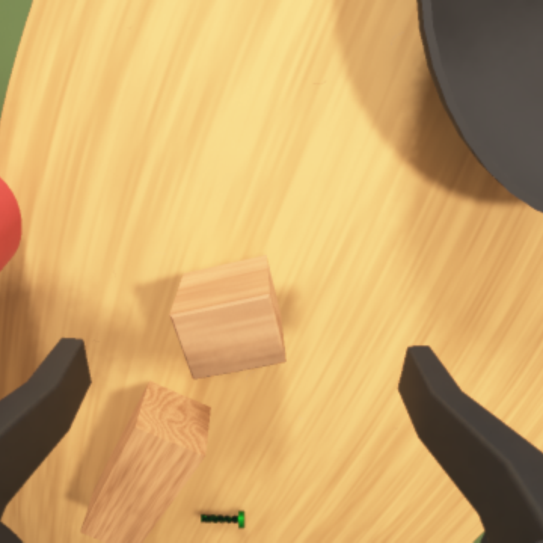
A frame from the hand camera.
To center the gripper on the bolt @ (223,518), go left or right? Left
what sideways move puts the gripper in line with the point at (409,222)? Right by 6.8 centimeters
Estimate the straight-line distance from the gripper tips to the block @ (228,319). 2.7 centimeters
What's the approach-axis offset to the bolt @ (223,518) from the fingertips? 5.6 centimeters
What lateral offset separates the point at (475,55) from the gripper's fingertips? Right by 9.0 centimeters
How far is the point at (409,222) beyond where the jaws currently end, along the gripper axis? 6.5 centimeters
